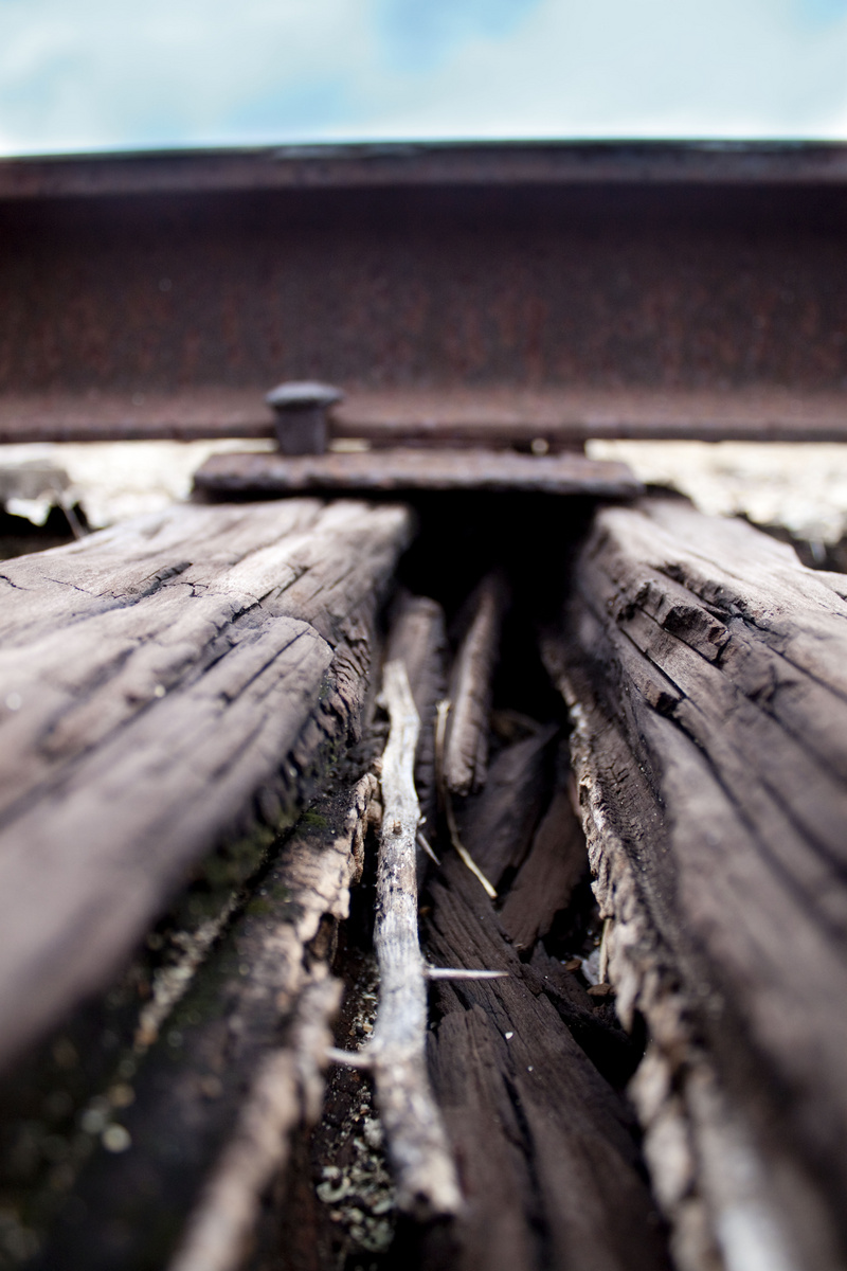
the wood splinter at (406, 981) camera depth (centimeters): 18.3
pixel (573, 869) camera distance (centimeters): 24.4
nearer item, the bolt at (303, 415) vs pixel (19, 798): pixel (19, 798)
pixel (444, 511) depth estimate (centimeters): 40.3
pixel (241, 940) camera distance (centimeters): 15.7
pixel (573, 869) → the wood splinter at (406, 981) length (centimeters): 7.9
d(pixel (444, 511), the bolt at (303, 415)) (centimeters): 8.3
